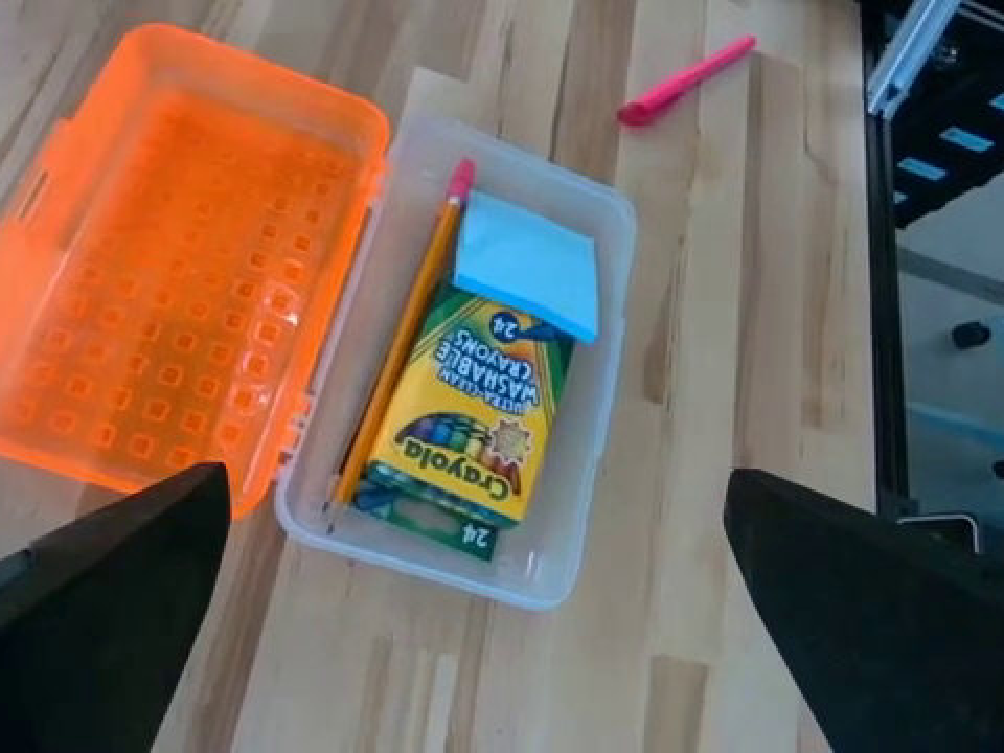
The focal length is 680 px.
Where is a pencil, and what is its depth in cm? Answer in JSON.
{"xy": [461, 180], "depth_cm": 36.1}
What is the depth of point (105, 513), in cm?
8.4
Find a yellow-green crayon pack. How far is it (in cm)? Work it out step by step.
Pixel: (465, 427)
Edge pixels: (439, 506), (513, 310)
Size in the image = √((513 - 439)² + (506 - 310)²) = 210 px
Actual size ≈ 9.9 cm
Distance from the camera = focal length · actual size / size in the image = 680 · 9.9 / 210 = 32.1 cm
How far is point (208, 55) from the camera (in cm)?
33.6
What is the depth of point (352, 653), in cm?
29.4
